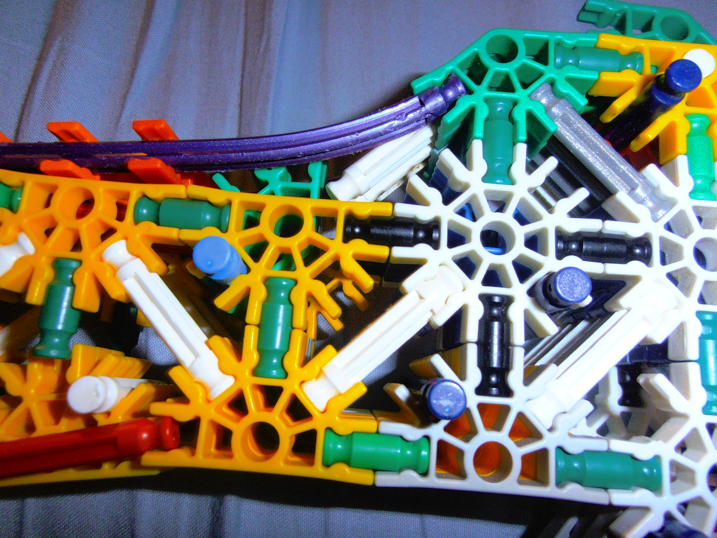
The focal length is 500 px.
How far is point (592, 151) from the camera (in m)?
0.091
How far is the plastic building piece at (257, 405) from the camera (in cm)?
8.4
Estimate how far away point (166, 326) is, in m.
0.084
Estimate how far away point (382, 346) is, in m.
0.084
